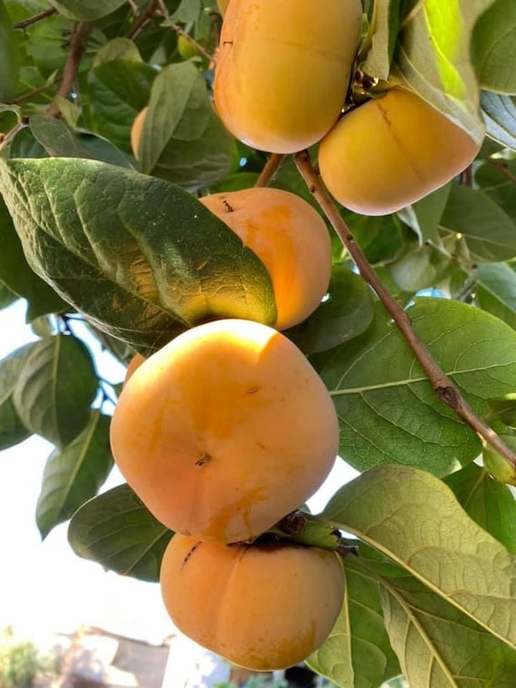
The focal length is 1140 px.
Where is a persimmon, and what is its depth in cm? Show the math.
Position in the image: (224, 431)
Opposite edges: (129, 483), (319, 378)
Apparent span = sqrt((319 - 129)**2 + (483 - 378)**2) = 217 px
True span ~ 7.7 cm
Depth = focal length * true span / apparent span = 1140 * 7.7 / 217 = 40.5 cm
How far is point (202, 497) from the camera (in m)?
0.405
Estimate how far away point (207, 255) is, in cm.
42.9
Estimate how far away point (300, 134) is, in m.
0.454
